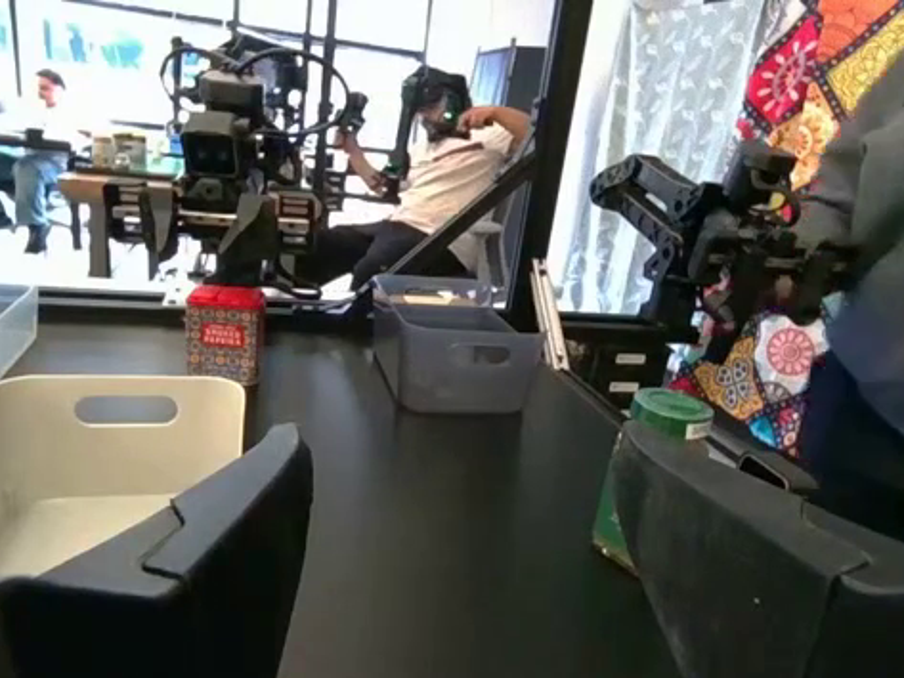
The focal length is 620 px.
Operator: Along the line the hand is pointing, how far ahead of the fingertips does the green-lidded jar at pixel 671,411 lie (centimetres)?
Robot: About 22.8 cm, forward only.
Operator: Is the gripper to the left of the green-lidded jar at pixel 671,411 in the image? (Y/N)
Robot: Y.
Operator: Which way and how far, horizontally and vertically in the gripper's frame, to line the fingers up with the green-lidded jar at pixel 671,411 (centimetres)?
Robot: It's 14.4 cm to the right and 10.0 cm down in the gripper's frame.
